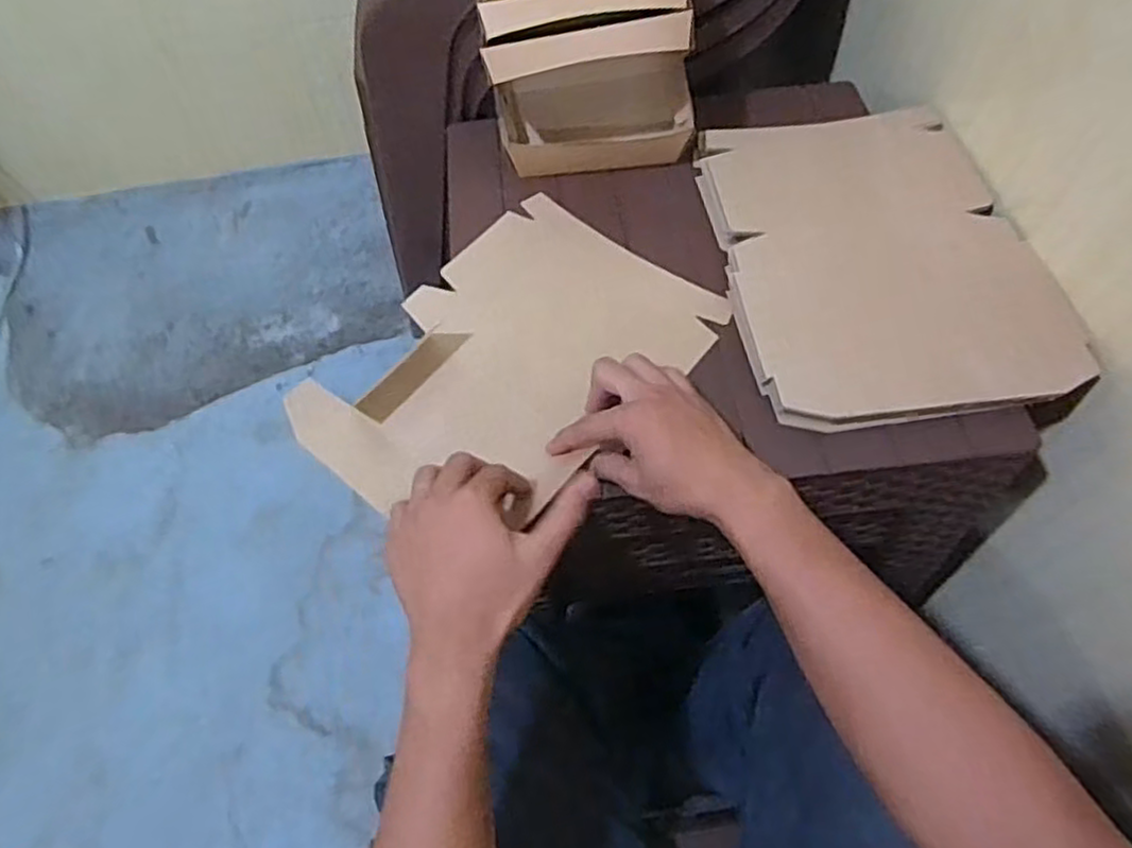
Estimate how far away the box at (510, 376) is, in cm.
63.3
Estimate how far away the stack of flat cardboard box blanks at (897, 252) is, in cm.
66.1
